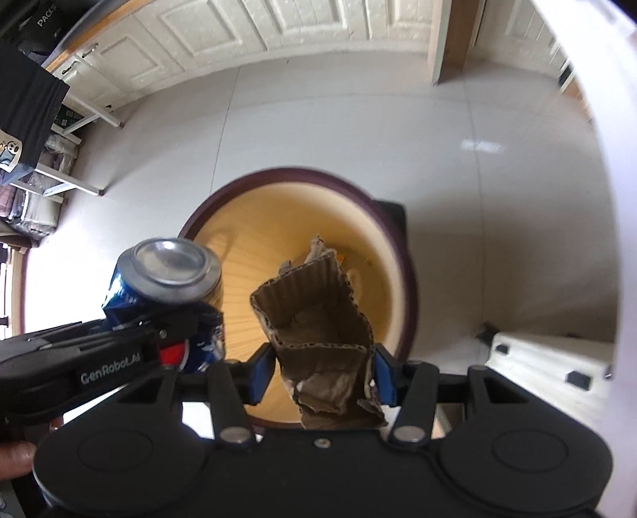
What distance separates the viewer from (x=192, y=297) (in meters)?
0.160

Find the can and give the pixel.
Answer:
[171, 271]

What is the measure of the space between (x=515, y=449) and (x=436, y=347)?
27.44 inches

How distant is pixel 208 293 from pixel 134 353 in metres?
0.066

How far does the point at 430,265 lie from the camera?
70.3 centimetres

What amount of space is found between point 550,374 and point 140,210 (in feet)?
3.951

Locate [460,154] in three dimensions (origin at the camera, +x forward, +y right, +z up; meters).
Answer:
(0.705, 0.369, 0.334)

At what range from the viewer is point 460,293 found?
68.3cm

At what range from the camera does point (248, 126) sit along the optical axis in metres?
0.832

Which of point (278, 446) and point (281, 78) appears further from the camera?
point (281, 78)

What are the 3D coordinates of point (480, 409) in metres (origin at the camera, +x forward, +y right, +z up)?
(0.061, 0.039, -0.033)

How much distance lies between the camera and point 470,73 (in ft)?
2.319

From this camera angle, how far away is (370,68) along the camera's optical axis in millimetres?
771

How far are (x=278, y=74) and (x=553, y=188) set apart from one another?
947 millimetres

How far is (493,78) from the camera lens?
2.267ft

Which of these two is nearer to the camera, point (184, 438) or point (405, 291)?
point (184, 438)

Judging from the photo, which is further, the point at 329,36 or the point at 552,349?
the point at 329,36

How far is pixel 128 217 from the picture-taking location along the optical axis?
90.6 cm

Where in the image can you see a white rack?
(59, 175)
